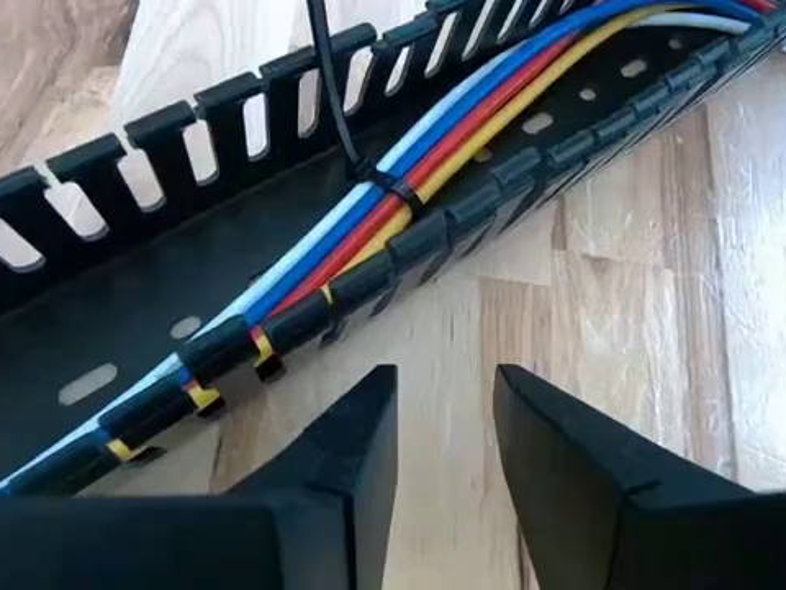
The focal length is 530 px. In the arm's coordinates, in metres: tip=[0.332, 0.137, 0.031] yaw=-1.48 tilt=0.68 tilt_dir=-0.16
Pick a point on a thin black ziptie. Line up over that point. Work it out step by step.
Thin black ziptie: at (402, 195)
Going straight down, the gripper lands at: (418, 411)
Gap right in the picture ≈ -0.011 m
Gap up in the picture ≈ 0.047 m
Picture right, in the arm's axes = (cos(yaw), sin(yaw)) = (cos(-1.48), sin(-1.48)) = (0.091, -0.996)
Picture up, in the arm's axes = (-sin(yaw), cos(yaw)) = (0.996, 0.091)
Move = gap right × picture right + gap up × picture up = -0.011 × (0.091, -0.996) + 0.047 × (0.996, 0.091) = (0.046, 0.015) m
Goal = tip + move = (0.332, 0.137) + (0.046, 0.015) = (0.378, 0.152) m
Distance to move = √(0.046² + 0.015²) = 0.048 m
Already lined up (within 0.02 m)? 0.048 ≥ 0.02, so no
